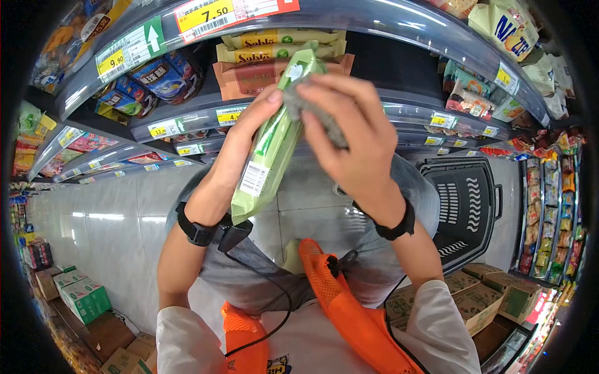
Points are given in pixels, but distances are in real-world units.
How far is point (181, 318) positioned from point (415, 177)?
48.3 centimetres

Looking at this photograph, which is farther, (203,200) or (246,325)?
(246,325)

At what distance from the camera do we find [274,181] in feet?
0.688

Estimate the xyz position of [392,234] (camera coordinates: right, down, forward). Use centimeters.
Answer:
(12.5, 6.6, 24.0)

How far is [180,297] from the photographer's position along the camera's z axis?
248 mm

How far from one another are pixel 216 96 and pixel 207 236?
9.15 inches

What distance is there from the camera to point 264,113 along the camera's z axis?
6.44 inches

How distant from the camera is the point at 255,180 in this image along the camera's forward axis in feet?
0.627

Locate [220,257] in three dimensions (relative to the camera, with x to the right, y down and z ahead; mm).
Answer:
(-144, 124, 299)

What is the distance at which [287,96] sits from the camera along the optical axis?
15.3 cm

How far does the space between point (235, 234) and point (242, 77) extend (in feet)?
0.737

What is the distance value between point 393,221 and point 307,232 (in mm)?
600

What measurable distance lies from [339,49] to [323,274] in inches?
17.34

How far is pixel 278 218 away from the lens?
78.5 centimetres

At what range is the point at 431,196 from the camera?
0.977ft

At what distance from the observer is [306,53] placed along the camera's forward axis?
0.511 ft

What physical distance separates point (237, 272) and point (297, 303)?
0.188 meters

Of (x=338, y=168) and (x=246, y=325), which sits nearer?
(x=338, y=168)

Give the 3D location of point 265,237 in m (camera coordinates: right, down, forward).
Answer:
(-0.155, 0.216, 0.780)

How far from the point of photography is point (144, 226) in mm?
696
